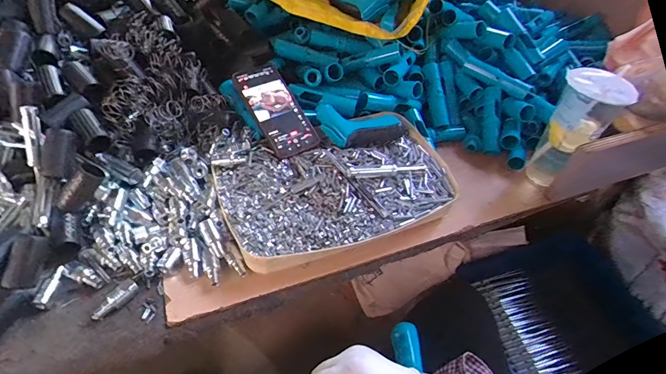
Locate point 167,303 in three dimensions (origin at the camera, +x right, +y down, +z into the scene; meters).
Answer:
(-0.205, 0.145, 0.468)

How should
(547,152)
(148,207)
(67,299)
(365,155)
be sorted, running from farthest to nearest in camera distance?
(547,152), (365,155), (148,207), (67,299)

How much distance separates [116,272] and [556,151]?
2.362 feet

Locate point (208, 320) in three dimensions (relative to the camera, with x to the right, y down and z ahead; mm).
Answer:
(-155, 166, 471)

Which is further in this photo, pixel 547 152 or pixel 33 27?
pixel 547 152

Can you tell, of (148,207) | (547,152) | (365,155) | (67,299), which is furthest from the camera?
(547,152)

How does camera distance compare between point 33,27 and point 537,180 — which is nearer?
point 33,27

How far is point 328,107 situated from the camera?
63.8 cm

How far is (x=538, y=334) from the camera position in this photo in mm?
742

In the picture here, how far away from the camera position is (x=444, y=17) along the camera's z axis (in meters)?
0.773

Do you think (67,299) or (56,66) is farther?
(56,66)

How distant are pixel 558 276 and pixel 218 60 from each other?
80.3 cm

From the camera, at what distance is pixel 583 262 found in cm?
78.7

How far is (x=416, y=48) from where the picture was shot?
776 millimetres

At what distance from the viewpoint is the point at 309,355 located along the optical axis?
1045mm

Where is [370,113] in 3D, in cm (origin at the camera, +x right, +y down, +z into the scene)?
(6.9, -13.5, 69.4)

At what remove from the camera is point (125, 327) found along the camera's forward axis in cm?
45.4

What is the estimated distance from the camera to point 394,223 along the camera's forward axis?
0.532 meters

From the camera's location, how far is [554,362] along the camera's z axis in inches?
27.61

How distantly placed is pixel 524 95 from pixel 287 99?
17.85 inches

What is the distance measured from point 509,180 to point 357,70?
34.9 centimetres

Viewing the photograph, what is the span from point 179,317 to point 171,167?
0.218 meters

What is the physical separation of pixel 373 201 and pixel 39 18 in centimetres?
58.9
